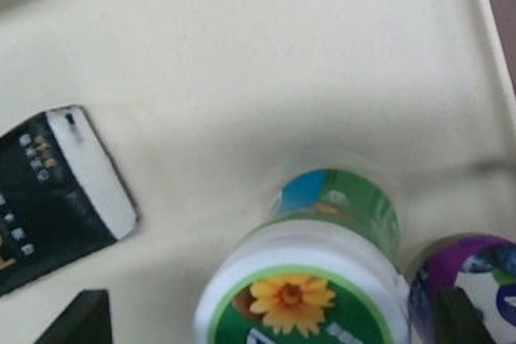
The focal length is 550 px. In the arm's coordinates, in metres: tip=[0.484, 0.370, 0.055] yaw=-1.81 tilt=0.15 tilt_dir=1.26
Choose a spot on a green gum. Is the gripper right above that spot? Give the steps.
Green gum: at (307, 324)
Where the gripper would land: (278, 293)
Gap right in the picture ≈ 0.011 m
Gap up in the picture ≈ 0.001 m
Picture right, in the arm's axes = (cos(yaw), sin(yaw)) = (cos(-1.81), sin(-1.81)) = (-0.237, -0.972)
Picture up, in the arm's axes = (-sin(yaw), cos(yaw)) = (0.972, -0.237)
Move = gap right · picture right + gap up · picture up = 0.011 · (-0.237, -0.972) + 0.001 · (0.972, -0.237) = (-0.002, -0.011) m
Target = tip + move = (0.484, 0.370) + (-0.002, -0.011) = (0.482, 0.359) m
Length of the move = √((-0.002)² + (-0.011)²) = 0.011 m
Lined up (within 0.02 m)? 0.011 < 0.02, so yes
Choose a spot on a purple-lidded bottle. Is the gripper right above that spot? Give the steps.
Purple-lidded bottle: at (506, 313)
Where the gripper would land: (278, 293)
Gap right in the picture ≈ 0.062 m
Gap up in the picture ≈ -0.004 m
Picture right, in the arm's axes = (cos(yaw), sin(yaw)) = (cos(-1.81), sin(-1.81)) = (-0.237, -0.972)
Picture up, in the arm's axes = (-sin(yaw), cos(yaw)) = (0.972, -0.237)
Move = gap right · picture right + gap up · picture up = 0.062 · (-0.237, -0.972) + (-0.004) · (0.972, -0.237) = (-0.019, -0.059) m
Target = tip + move = (0.484, 0.370) + (-0.019, -0.059) = (0.465, 0.311) m
Length of the move = √((-0.019)² + (-0.059)²) = 0.062 m
Lined up (within 0.02 m)? 0.062 ≥ 0.02, so no
